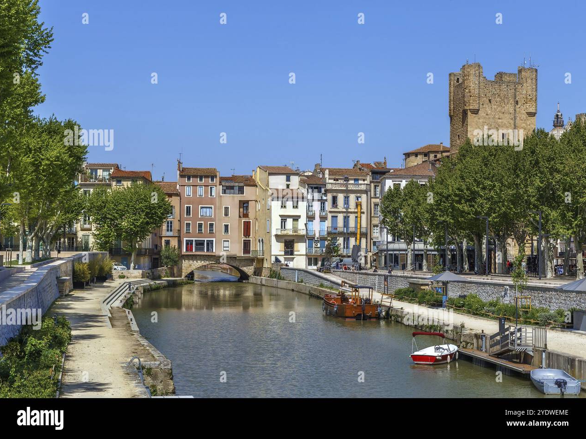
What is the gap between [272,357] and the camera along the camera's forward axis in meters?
40.0

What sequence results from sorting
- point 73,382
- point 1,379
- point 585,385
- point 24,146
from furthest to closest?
point 24,146 → point 585,385 → point 73,382 → point 1,379

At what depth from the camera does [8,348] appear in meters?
24.8

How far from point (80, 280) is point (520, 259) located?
40.5 metres

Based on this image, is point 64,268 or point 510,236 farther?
point 510,236

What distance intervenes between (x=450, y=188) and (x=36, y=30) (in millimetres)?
47798

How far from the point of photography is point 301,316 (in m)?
63.0

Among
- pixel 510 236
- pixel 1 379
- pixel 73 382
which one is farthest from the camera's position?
pixel 510 236

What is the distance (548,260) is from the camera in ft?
212

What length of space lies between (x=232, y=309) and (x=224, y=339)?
855 inches

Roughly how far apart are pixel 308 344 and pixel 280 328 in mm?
9014

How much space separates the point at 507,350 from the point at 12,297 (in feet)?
73.6

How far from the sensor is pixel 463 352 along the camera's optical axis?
38190mm

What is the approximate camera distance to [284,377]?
34156 mm

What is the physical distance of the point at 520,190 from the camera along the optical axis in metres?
64.1

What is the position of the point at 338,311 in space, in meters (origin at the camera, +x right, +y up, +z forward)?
(3.86, -7.71, 60.78)

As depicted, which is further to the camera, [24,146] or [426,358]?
[24,146]

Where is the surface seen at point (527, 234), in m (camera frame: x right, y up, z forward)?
(23.72, -1.55, 73.01)

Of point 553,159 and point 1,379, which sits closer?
point 1,379

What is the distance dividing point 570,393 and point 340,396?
9.09 meters

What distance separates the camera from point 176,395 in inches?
1020

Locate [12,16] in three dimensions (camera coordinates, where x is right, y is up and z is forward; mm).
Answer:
(-11823, 8544, 30434)

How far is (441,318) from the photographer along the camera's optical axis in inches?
1960
